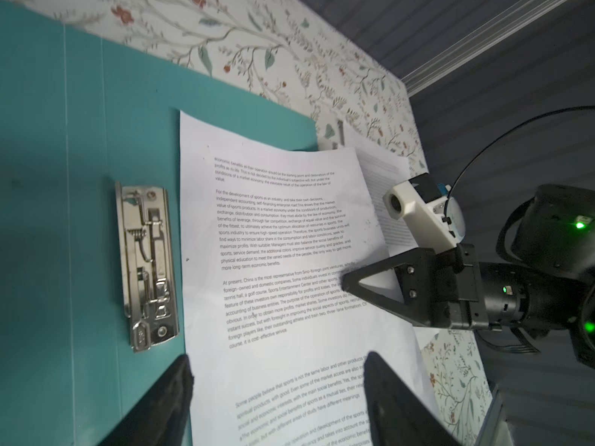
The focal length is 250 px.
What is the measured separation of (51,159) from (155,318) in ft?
0.356

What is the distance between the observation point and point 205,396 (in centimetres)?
17.0

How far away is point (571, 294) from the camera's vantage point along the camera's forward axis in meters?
0.247

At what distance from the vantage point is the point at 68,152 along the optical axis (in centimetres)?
14.4

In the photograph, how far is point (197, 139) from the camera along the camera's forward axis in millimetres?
209

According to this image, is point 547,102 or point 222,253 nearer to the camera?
point 222,253

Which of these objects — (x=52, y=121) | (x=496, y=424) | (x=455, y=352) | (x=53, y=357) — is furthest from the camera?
(x=496, y=424)

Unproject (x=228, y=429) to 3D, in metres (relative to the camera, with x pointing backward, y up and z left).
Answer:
(-0.175, -0.136, 0.049)

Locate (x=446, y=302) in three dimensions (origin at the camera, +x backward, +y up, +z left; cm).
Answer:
(-21.7, -6.1, -12.0)

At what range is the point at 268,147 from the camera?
10.58 inches

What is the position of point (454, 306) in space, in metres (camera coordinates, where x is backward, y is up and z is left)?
(-0.215, -0.063, -0.125)

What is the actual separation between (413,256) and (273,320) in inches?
5.67

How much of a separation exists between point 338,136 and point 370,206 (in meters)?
0.129

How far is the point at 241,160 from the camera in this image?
0.778ft

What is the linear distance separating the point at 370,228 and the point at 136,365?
243mm

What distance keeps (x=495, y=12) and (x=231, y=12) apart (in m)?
0.607

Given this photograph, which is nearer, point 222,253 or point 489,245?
point 222,253

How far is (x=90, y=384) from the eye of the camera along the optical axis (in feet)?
0.424

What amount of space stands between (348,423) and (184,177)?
0.243 meters

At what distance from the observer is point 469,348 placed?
0.550m

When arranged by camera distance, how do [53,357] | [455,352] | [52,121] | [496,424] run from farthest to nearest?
[496,424] → [455,352] → [52,121] → [53,357]

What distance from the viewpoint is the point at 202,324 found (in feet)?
0.586

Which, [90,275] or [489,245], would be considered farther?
[489,245]
